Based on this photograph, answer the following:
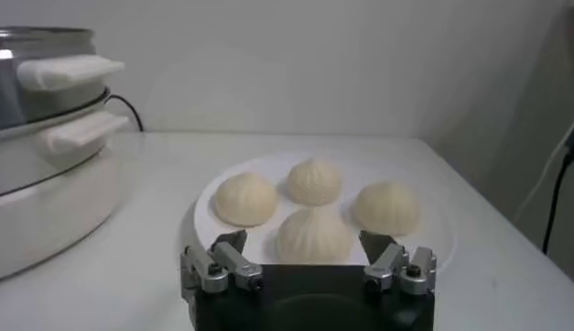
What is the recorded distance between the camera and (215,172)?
20.27 inches

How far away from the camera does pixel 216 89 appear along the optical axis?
1.983ft

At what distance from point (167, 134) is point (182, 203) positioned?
270 millimetres

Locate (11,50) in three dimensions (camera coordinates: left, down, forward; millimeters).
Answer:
(231, -96, 252)

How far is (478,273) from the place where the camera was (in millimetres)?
329

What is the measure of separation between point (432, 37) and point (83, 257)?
2.112ft

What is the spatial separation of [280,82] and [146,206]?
1.103 ft

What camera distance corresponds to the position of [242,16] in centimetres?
54.9

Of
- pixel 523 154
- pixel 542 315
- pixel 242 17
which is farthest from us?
pixel 523 154

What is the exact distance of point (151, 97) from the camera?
2.021 ft

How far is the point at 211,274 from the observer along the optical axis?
14.4cm

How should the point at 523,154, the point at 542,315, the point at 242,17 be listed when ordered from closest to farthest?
the point at 542,315 < the point at 242,17 < the point at 523,154

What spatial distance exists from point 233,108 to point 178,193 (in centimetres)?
23.5

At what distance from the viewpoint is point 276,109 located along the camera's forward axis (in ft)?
2.028

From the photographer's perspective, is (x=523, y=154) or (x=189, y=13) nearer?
(x=189, y=13)

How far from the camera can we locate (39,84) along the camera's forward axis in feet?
0.844

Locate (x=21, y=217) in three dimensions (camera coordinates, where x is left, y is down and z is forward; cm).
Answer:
(24.8, 4.9, 28.0)

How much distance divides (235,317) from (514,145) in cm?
73.7

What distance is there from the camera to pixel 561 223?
26.55 inches

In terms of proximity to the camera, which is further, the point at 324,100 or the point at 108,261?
the point at 324,100

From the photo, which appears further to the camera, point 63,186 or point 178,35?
point 178,35

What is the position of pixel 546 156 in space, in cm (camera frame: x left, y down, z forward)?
(-57.5, -2.0, 65.1)

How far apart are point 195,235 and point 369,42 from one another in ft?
1.497
